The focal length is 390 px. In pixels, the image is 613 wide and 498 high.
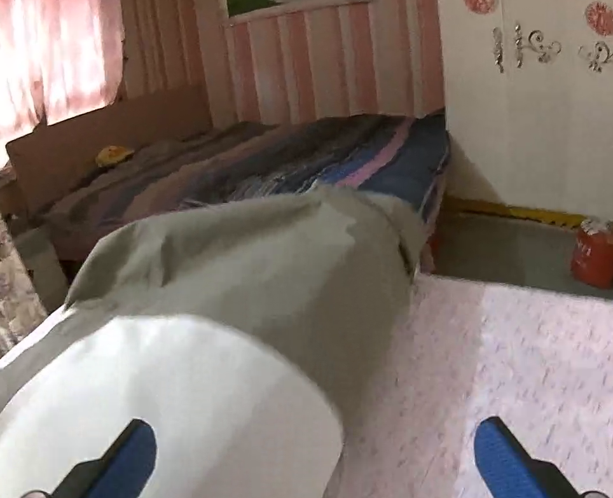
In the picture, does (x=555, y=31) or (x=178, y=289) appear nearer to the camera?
(x=178, y=289)

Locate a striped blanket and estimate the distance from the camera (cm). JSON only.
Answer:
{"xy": [287, 155], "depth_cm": 192.2}

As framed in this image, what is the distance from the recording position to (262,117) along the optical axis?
11.162ft

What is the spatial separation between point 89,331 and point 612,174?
2710 millimetres

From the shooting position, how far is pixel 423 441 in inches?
8.99

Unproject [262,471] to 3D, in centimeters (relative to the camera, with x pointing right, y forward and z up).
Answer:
(-1.9, 14.8, -9.4)

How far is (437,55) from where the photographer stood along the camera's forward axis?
8.509 ft

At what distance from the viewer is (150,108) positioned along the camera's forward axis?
2932 millimetres

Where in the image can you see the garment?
(160,441)

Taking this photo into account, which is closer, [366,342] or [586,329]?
[366,342]

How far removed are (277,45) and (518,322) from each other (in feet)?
10.820

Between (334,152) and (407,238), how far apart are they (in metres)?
1.591

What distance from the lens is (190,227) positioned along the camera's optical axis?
1.009 feet

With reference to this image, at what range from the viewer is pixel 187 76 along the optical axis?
338.4 centimetres

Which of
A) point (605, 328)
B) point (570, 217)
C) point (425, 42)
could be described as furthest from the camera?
point (425, 42)

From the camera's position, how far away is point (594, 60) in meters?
1.664

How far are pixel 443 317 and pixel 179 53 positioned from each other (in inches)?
146.54

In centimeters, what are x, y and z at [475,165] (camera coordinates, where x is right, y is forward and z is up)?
(106.9, 230.5, 56.0)

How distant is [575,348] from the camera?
0.279 meters
